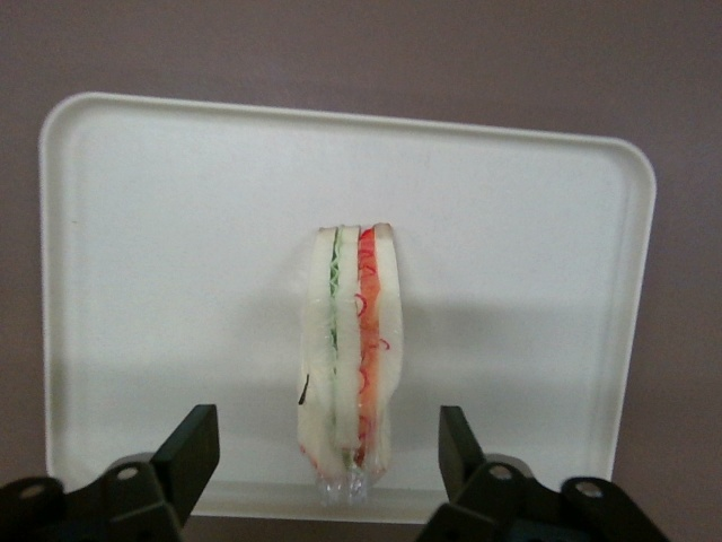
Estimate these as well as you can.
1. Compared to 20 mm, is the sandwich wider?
Yep.
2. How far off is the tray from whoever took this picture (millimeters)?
273 mm.
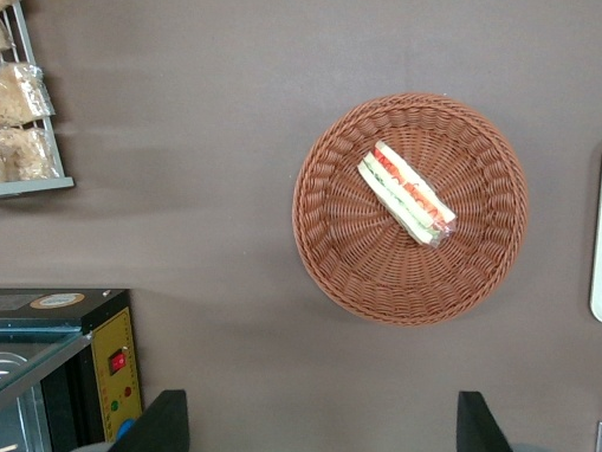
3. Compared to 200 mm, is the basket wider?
Yep.
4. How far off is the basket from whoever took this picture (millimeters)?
621 mm.
